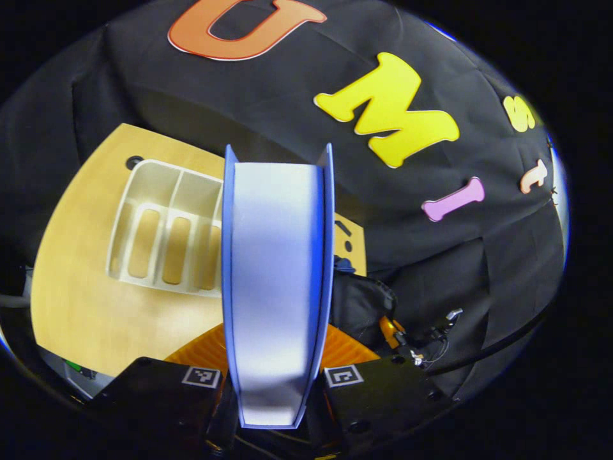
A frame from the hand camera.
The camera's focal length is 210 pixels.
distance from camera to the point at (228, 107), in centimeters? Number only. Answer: 38.6
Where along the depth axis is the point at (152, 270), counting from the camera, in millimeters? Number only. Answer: 343
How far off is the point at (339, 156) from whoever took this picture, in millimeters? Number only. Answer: 550
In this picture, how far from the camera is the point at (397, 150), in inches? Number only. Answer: 19.5
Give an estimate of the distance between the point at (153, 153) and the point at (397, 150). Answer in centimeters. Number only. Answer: 69.1
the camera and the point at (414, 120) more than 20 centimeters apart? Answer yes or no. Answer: Yes.
